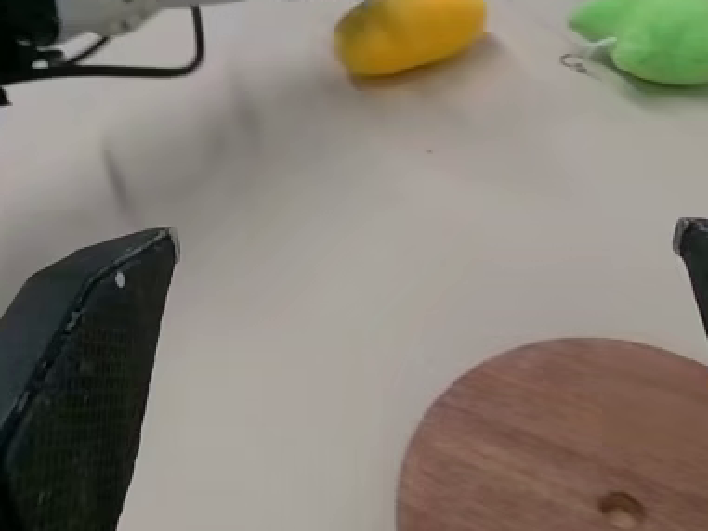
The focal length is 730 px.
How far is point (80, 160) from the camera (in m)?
0.451
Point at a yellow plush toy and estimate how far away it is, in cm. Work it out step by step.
Pixel: (411, 26)
Edge pixels: (337, 48), (483, 6)
Span in the image = sqrt((483 - 337)^2 + (48 - 6)^2) = 152 px
Real span: about 10.7 cm
Depth = focal length * real span / span in the image = 730 * 10.7 / 152 = 51.4 cm
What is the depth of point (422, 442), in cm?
25.6
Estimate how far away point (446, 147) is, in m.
0.427
